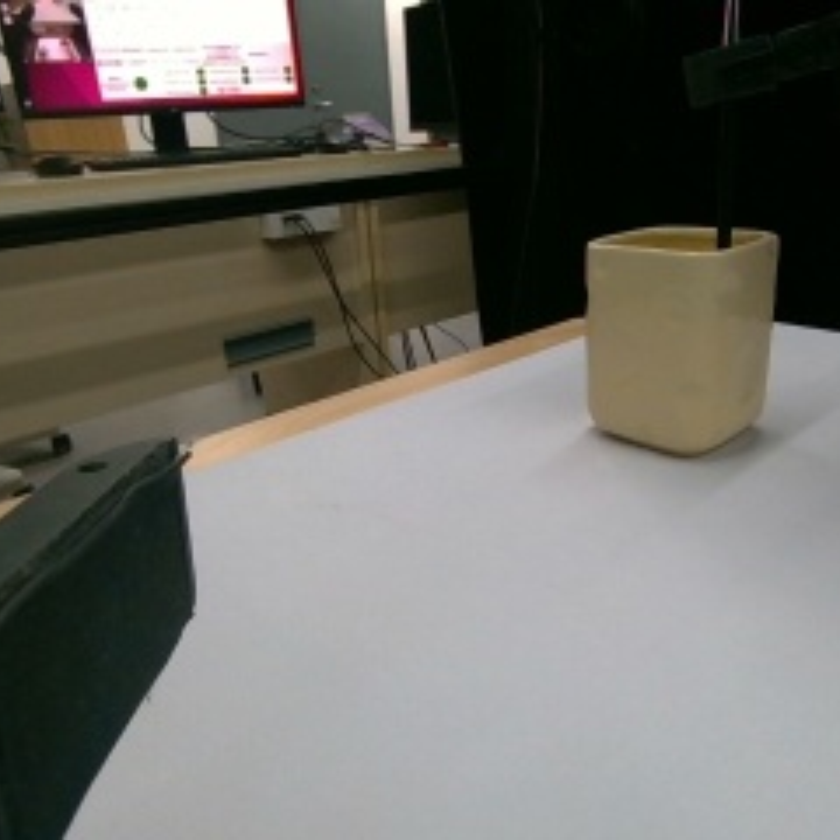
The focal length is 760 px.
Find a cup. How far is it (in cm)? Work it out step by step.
Pixel: (680, 295)
Edge pixels: (585, 335), (767, 343)
Size in pixels = sqrt((767 - 585)**2 + (343 - 335)**2) = 182 px
Physical size ~ 9.5 cm
Distance from the camera = focal length * physical size / size in pixels = 760 * 9.5 / 182 = 39.7 cm
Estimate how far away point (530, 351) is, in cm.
66.0
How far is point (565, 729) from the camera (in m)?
0.231
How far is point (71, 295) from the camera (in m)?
1.321
